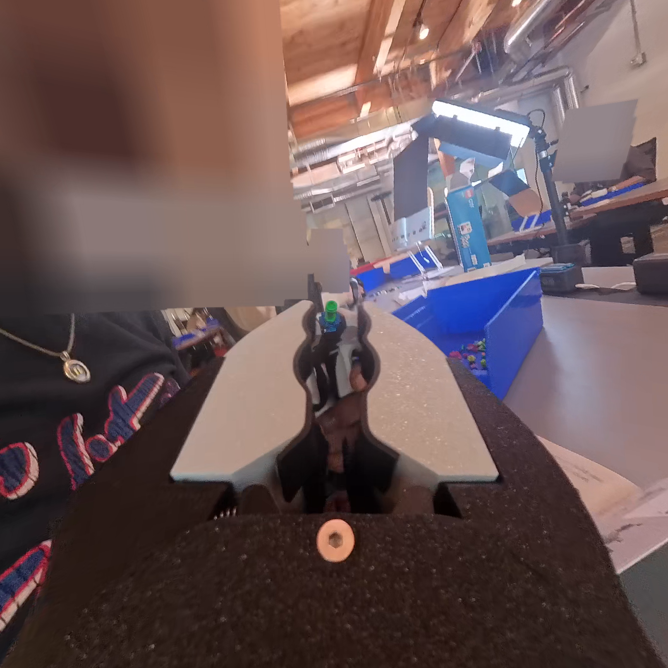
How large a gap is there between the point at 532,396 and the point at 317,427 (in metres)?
0.278

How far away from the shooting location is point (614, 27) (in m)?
3.685

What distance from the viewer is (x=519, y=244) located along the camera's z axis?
2.651 metres

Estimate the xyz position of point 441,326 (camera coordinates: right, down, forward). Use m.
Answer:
(0.228, -0.017, 0.655)

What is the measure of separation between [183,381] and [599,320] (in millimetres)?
584

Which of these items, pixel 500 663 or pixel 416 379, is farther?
pixel 416 379

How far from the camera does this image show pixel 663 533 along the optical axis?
123 mm

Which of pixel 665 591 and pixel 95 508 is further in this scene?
pixel 665 591

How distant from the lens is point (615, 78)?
3.864 metres

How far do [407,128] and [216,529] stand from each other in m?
5.673

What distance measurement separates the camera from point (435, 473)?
0.064m

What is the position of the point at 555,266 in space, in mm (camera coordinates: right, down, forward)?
(478, -147, 657)

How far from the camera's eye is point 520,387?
380 millimetres

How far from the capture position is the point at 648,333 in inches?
15.42

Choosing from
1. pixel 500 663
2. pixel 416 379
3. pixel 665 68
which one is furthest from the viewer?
pixel 665 68

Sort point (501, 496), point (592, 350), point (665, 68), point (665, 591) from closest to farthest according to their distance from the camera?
point (501, 496) < point (665, 591) < point (592, 350) < point (665, 68)

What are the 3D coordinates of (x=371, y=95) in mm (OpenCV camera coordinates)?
(553, -3447, 4382)

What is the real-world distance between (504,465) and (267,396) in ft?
0.187

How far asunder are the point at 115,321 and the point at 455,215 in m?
0.874

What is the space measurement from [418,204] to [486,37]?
4.643 metres

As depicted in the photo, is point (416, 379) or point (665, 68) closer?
point (416, 379)

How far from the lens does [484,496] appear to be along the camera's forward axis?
0.061 metres

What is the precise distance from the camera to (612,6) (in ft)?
11.922
